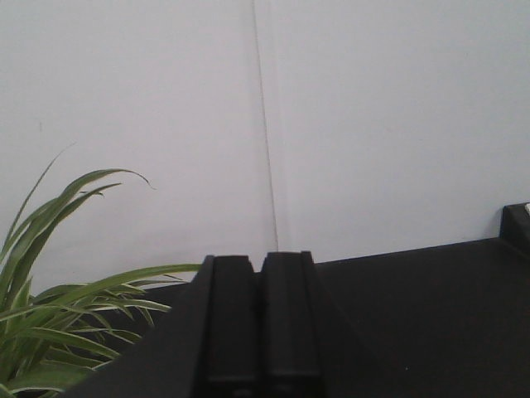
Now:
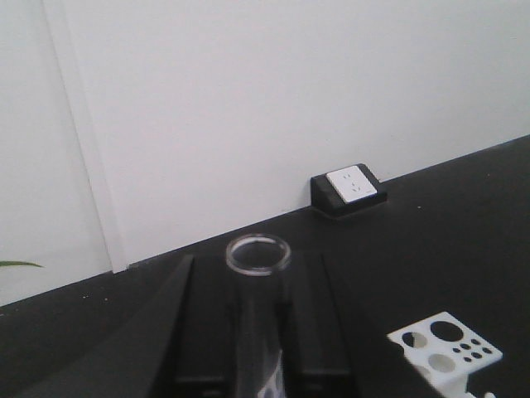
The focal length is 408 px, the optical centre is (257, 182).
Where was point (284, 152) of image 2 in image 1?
[474, 175]
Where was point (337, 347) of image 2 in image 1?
on the gripper
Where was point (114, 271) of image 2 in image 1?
hidden
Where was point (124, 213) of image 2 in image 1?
[296, 217]
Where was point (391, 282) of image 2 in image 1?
out of view
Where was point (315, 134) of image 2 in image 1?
[516, 157]
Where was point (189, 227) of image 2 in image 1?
[356, 240]
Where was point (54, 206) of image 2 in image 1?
[238, 202]
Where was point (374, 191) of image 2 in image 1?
out of view
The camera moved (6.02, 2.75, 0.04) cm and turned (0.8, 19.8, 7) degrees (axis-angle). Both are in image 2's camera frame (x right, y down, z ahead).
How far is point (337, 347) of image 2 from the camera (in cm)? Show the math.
In image 1: it moves with the camera, so can't triangulate
Estimated depth ≈ 7.9 cm
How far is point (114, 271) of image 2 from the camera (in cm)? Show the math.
In image 1: hidden, so can't triangulate
Estimated depth ≈ 75.1 cm
